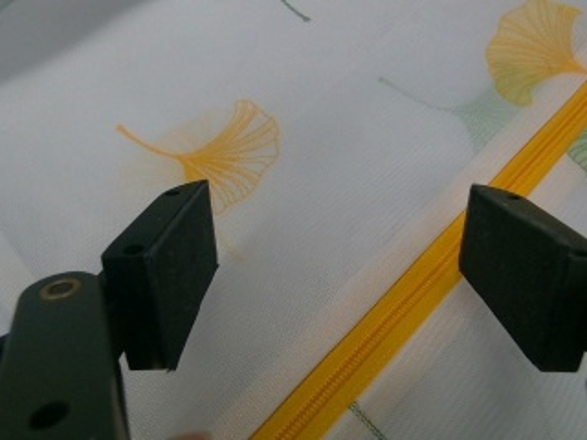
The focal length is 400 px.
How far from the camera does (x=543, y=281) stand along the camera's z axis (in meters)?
0.070

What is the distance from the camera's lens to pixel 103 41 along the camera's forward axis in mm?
167

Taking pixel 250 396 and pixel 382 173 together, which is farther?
pixel 382 173

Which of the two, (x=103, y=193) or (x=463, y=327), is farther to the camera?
(x=103, y=193)

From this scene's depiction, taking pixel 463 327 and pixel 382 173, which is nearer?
pixel 463 327

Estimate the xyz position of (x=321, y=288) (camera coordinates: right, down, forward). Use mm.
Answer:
(8, 20, 114)

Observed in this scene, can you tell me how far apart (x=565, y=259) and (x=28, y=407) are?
0.268 feet

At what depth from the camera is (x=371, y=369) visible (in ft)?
0.337

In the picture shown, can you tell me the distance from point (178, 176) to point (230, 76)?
0.046 m

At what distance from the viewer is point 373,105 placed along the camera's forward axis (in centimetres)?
13.9

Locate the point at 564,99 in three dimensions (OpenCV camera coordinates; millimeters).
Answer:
(92, -41, 131)

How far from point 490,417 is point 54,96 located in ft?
0.595

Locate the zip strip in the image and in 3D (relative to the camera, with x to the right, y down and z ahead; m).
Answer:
(437, 266), at (0.041, 0.013, 0.112)

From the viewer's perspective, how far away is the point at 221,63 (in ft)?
0.509

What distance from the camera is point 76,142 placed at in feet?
0.483

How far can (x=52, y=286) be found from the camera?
0.071 meters

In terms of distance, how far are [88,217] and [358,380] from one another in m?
0.098

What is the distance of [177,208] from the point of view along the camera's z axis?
85 millimetres
